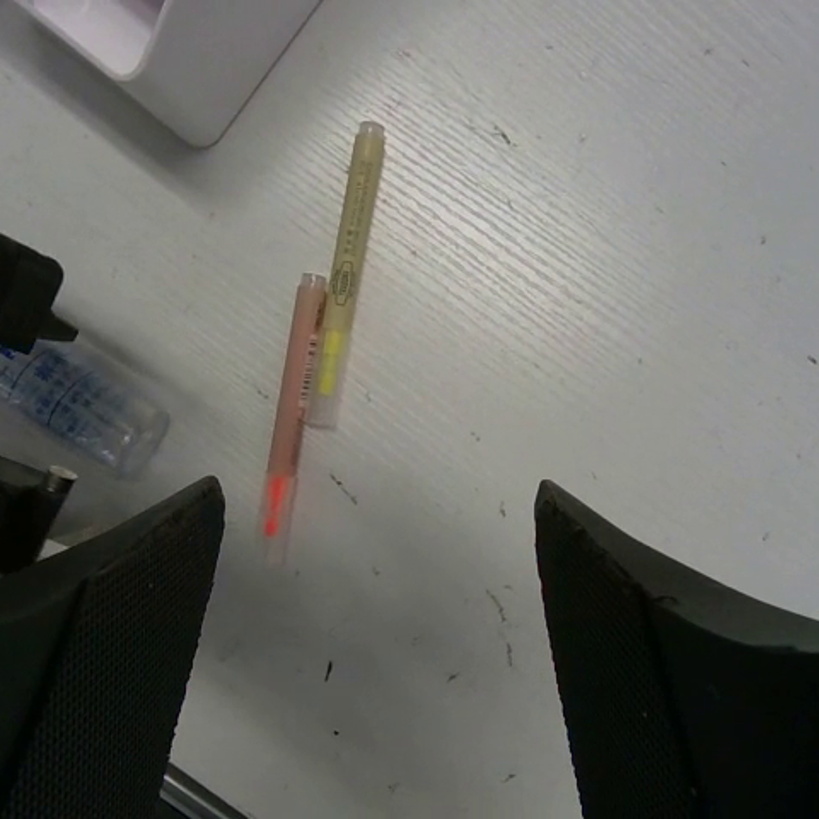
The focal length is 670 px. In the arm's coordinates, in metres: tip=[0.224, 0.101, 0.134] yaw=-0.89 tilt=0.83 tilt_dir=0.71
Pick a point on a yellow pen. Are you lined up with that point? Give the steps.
Yellow pen: pixel (367, 154)
Where the gripper would land if lowered vertically: (398, 443)
Gap right in the picture ≈ -0.012 m
Gap up in the picture ≈ 0.114 m
Picture right, in the arm's axes = (cos(yaw), sin(yaw)) = (cos(-0.89), sin(-0.89)) = (0.629, -0.777)
Picture up, in the arm's axes = (-sin(yaw), cos(yaw)) = (0.777, 0.629)
Move = gap right · picture right + gap up · picture up = -0.012 · (0.629, -0.777) + 0.114 · (0.777, 0.629) = (0.081, 0.081) m
Goal = tip + move = (0.224, 0.101) + (0.081, 0.081) = (0.305, 0.182) m
Distance to move = √(0.081² + 0.081²) = 0.115 m
Lined up (within 0.02 m)? 0.115 ≥ 0.02, so no
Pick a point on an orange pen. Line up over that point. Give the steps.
Orange pen: pixel (280, 485)
Where the gripper would land if lowered vertically: (398, 443)
Gap right in the picture ≈ -0.047 m
Gap up in the picture ≈ -0.017 m
Picture right, in the arm's axes = (cos(yaw), sin(yaw)) = (cos(-0.89), sin(-0.89)) = (0.629, -0.777)
Picture up, in the arm's axes = (-sin(yaw), cos(yaw)) = (0.777, 0.629)
Move = gap right · picture right + gap up · picture up = -0.047 · (0.629, -0.777) + (-0.017) · (0.777, 0.629) = (-0.043, 0.026) m
Goal = tip + move = (0.224, 0.101) + (-0.043, 0.026) = (0.181, 0.127) m
Distance to move = √((-0.043)² + 0.026²) = 0.050 m
Lined up before the move (within 0.02 m)? 0.050 ≥ 0.02, so no
